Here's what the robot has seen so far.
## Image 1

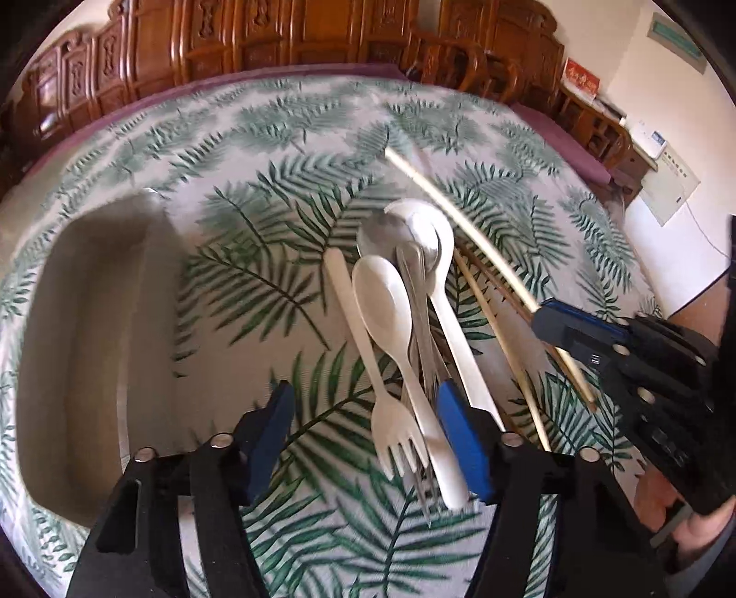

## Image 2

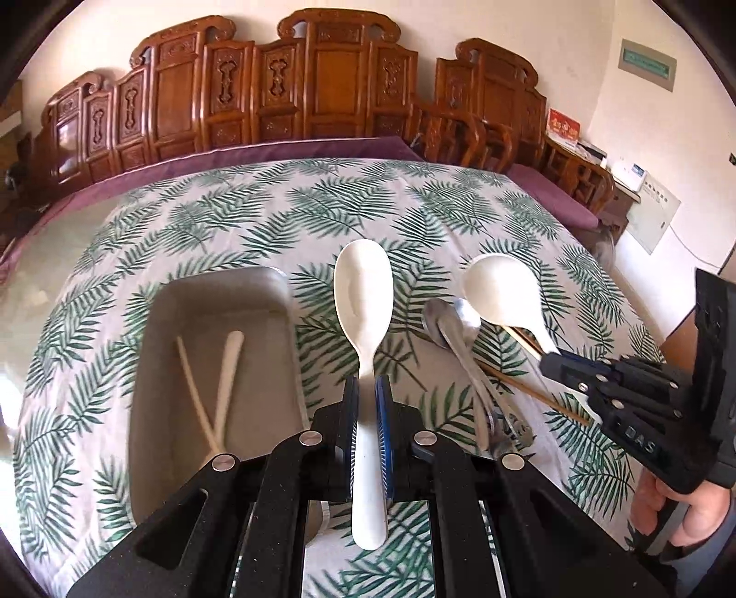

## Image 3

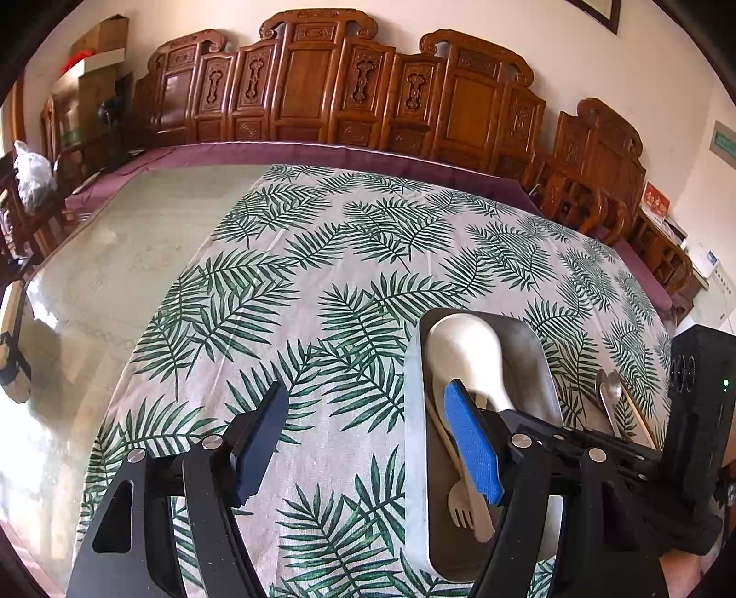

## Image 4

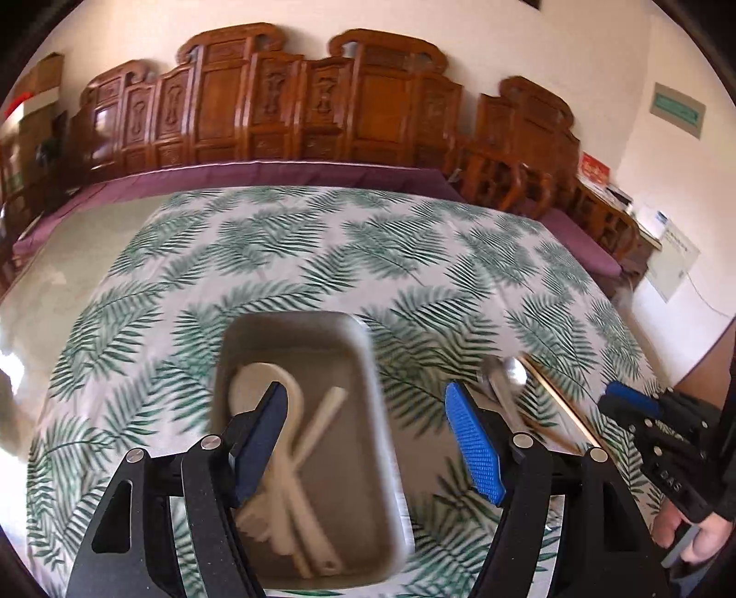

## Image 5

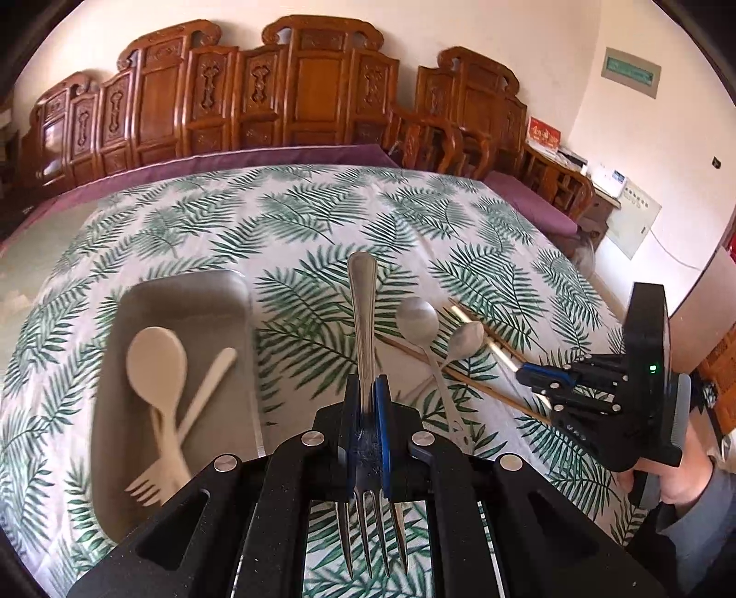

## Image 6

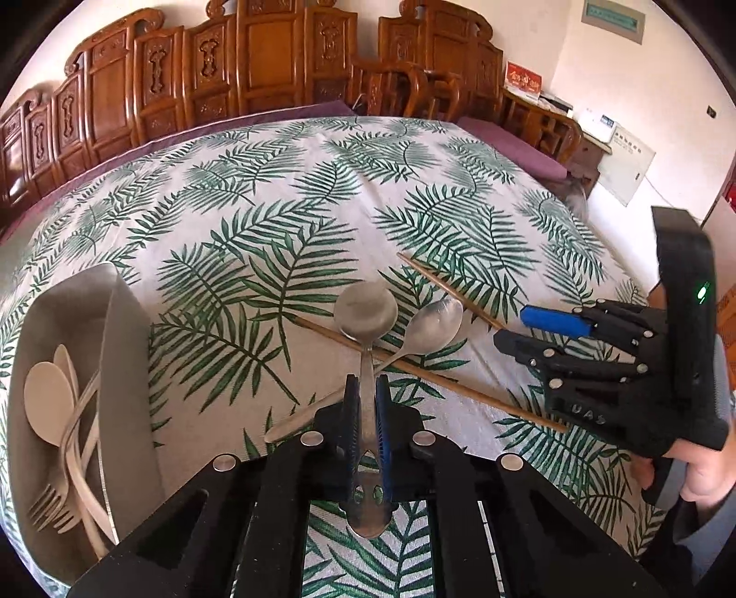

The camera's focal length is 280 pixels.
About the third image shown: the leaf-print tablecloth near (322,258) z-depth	33.8 cm
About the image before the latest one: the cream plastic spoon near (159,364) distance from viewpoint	17.1 cm
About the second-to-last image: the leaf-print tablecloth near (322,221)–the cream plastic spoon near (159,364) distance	29.0 cm
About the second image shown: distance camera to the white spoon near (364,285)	15.8 cm
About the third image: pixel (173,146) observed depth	99.0 cm
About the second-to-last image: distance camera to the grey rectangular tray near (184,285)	20.6 cm
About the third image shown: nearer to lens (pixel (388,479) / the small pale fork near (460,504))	the small pale fork near (460,504)
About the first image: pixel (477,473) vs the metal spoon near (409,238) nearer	pixel (477,473)
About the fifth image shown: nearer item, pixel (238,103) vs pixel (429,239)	pixel (429,239)
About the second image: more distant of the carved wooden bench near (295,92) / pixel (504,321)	the carved wooden bench near (295,92)
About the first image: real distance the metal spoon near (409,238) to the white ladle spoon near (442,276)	3.6 cm
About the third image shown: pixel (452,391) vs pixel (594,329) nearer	pixel (452,391)
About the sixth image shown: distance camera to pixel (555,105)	103.7 cm
